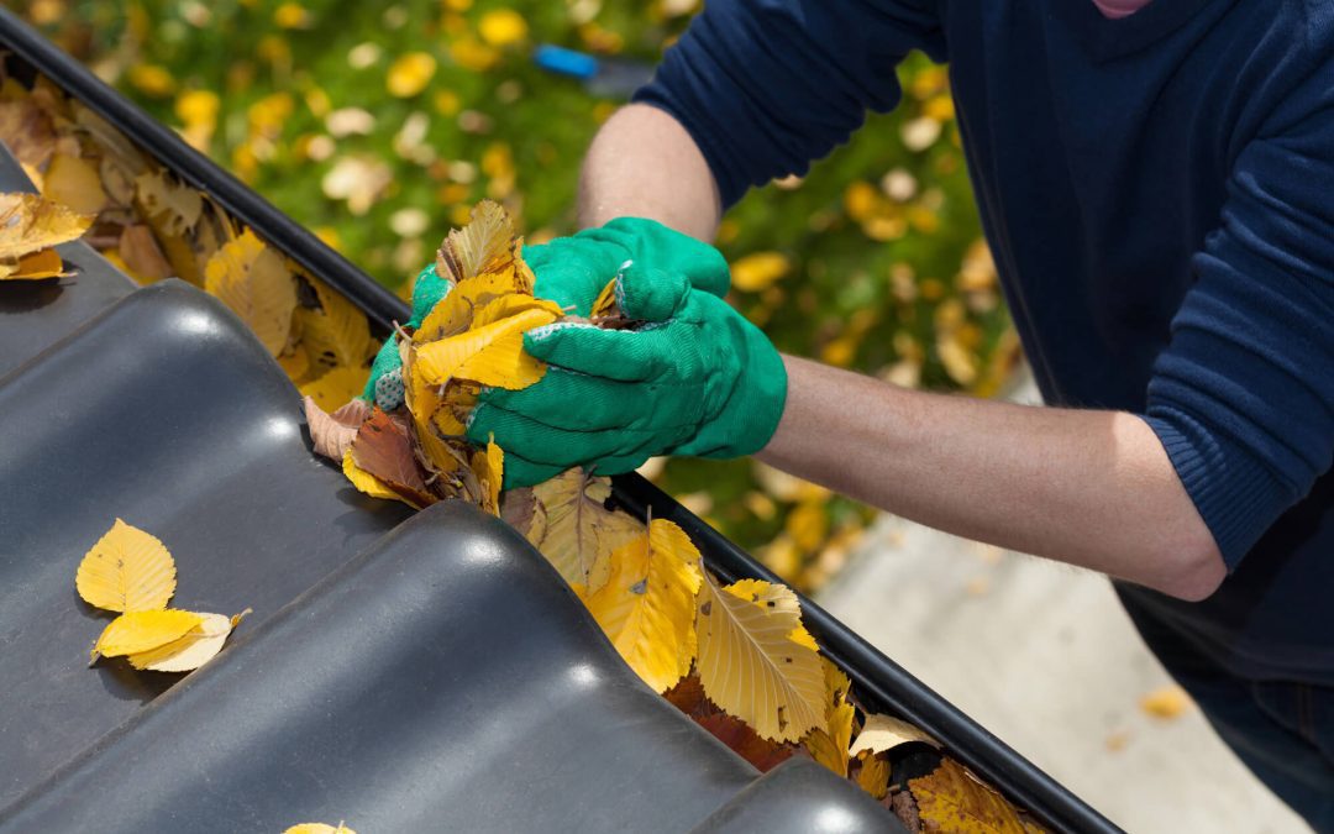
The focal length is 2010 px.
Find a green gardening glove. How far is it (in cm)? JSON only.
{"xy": [567, 282], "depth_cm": 107.1}
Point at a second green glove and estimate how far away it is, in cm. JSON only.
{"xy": [639, 386], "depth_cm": 104.3}
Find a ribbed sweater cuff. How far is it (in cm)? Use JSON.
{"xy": [1222, 483], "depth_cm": 108.6}
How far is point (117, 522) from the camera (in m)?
0.940
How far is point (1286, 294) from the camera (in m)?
1.039
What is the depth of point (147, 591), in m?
0.918
